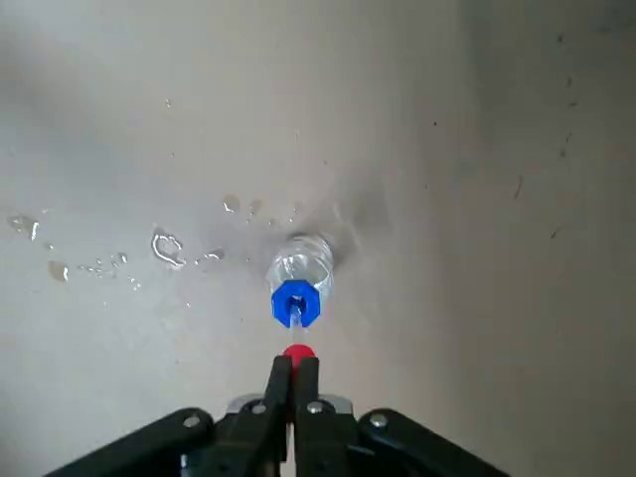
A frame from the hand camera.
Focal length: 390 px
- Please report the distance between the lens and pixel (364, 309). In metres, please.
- 0.389 metres
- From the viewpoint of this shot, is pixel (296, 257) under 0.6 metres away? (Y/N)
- Y
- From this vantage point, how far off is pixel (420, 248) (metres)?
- 0.371 metres
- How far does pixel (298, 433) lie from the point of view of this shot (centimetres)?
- 9.7 centimetres
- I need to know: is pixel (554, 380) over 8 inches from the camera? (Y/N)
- Y
